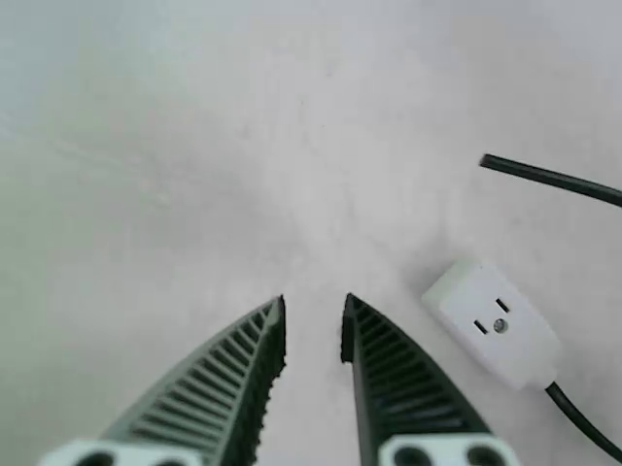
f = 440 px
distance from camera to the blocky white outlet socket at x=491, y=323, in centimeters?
15.7cm
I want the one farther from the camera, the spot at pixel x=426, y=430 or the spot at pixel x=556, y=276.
The spot at pixel x=556, y=276
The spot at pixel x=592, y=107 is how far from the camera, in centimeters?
17.1cm
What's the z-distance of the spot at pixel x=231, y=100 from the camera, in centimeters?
17.4cm
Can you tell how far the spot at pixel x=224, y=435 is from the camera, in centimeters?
7.7cm
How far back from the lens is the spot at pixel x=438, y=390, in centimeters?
9.1cm
